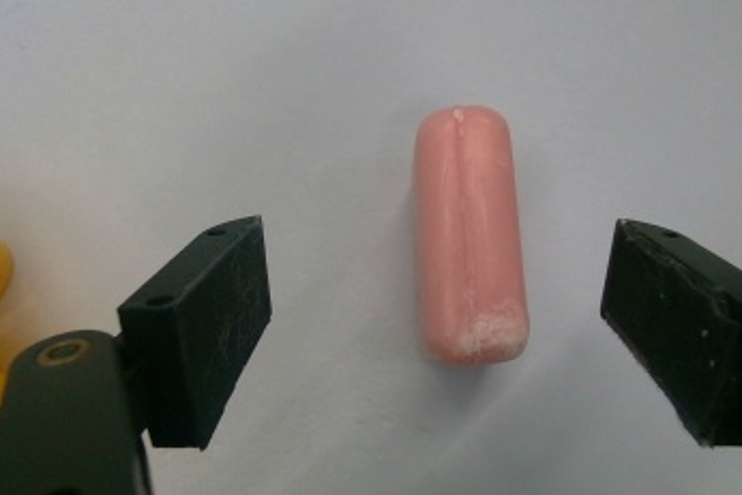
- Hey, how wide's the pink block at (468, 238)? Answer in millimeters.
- 29 millimeters
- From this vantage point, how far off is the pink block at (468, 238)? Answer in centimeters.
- 13.0 centimeters
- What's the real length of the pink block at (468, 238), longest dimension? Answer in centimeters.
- 7.6 centimeters
